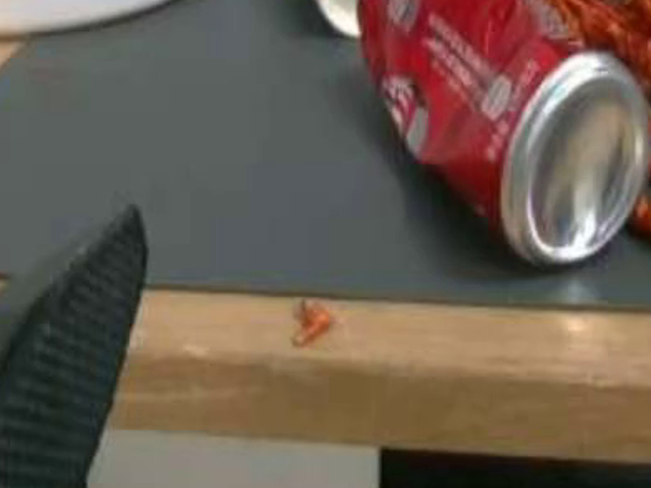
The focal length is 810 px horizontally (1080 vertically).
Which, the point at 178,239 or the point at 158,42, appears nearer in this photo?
the point at 178,239

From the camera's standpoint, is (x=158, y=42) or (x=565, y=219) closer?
(x=565, y=219)

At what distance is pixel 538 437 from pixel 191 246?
121 mm

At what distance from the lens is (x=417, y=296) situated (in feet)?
0.821

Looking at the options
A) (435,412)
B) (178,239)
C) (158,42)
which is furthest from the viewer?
(158,42)

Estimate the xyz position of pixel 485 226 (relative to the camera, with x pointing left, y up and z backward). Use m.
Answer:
(-0.056, 0.005, -0.276)

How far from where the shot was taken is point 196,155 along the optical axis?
32.0 cm

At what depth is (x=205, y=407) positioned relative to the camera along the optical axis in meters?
0.242

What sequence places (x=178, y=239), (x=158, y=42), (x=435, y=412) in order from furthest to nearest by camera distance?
(x=158, y=42) → (x=178, y=239) → (x=435, y=412)

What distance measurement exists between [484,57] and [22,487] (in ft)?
0.683

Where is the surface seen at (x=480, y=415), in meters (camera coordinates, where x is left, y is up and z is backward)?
(-0.044, -0.036, -0.230)

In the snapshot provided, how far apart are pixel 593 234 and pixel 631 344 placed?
0.099 ft

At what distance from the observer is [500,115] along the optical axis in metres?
0.240

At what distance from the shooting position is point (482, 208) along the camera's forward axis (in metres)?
0.249

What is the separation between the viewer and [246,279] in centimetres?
25.9

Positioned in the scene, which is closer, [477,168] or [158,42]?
[477,168]

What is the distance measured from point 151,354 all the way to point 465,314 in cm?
9.2

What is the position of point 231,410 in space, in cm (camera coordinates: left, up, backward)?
(2.6, -3.6, -24.1)

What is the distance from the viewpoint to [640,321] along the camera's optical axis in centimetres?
23.7

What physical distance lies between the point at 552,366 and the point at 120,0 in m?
0.285

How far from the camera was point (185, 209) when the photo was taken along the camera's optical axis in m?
0.289

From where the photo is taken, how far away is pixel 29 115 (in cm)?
34.4

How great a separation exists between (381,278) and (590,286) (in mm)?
66
